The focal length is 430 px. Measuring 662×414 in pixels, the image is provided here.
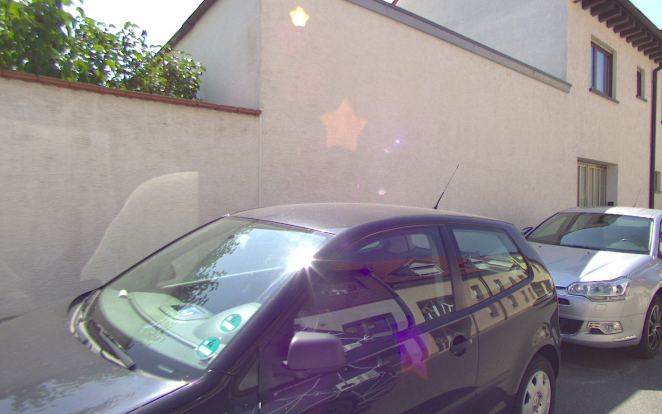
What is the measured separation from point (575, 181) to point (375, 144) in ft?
20.3

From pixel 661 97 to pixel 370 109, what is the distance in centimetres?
1297

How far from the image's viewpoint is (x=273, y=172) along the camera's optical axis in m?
4.61

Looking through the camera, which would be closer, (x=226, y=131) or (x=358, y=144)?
(x=226, y=131)

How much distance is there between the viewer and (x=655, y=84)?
13048 mm

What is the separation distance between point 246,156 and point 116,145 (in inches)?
47.8

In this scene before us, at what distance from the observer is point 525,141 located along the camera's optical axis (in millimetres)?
7943

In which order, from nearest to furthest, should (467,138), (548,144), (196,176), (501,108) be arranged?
(196,176)
(467,138)
(501,108)
(548,144)

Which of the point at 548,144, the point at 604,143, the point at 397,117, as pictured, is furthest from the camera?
the point at 604,143

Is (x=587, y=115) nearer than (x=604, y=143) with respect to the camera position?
Yes

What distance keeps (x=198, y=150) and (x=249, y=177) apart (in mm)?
573

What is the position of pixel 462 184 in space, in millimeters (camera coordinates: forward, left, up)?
(6757, -2073, 334)

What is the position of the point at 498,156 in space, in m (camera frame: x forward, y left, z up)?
(7.37, -2.88, 0.84)

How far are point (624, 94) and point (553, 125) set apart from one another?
432cm

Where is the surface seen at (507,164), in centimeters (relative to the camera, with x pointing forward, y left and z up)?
(758, -313, 72)

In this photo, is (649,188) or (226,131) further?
(649,188)

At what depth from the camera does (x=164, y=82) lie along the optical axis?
4444mm

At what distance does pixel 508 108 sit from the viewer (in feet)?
24.7

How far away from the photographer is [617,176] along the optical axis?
11.3m

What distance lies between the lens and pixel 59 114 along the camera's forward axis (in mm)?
3423

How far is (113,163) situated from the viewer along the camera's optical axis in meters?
3.65

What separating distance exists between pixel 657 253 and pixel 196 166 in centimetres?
491

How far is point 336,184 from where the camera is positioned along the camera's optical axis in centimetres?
517
